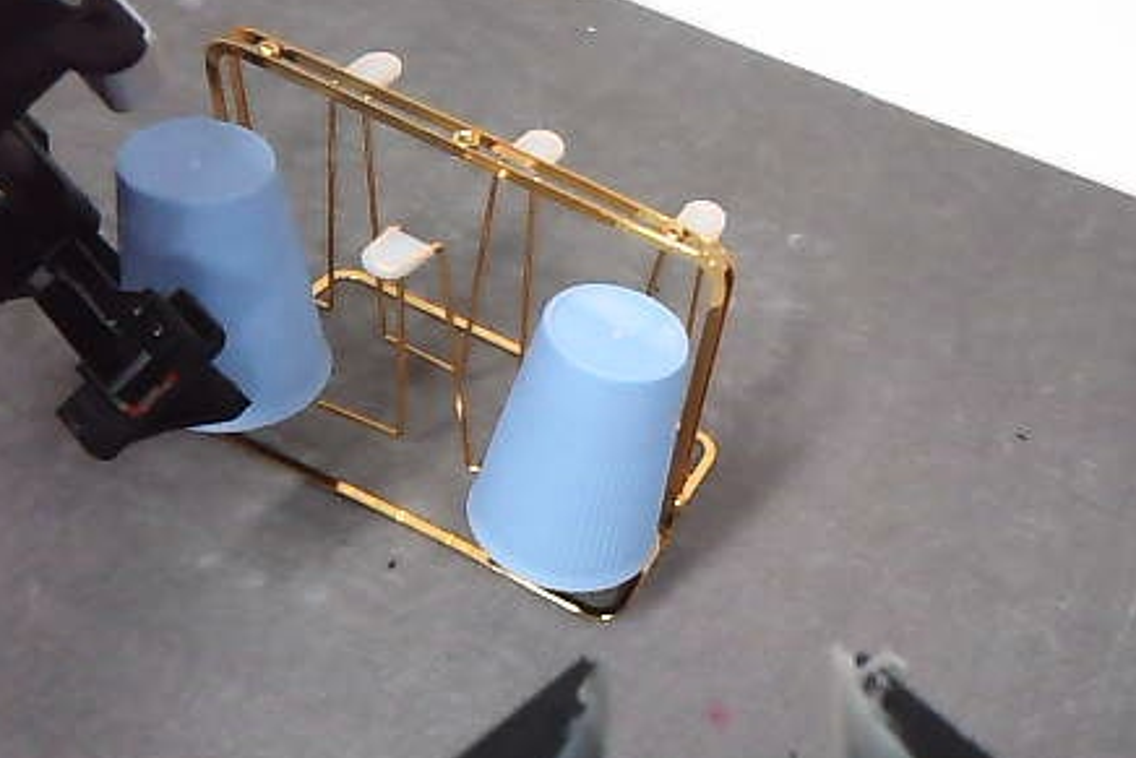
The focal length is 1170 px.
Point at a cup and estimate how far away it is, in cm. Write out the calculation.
Position in the image: (209, 230)
Edges: (168, 120), (262, 426)
Apparent span = √((262 − 168)² + (426 − 120)²) = 320 px
Actual span ≈ 12.3 cm
Distance = focal length × actual span ÷ apparent span = 1170 × 12.3 ÷ 320 = 45.0 cm
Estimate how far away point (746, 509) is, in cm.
57.8
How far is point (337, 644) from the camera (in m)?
0.484
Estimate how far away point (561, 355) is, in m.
0.417
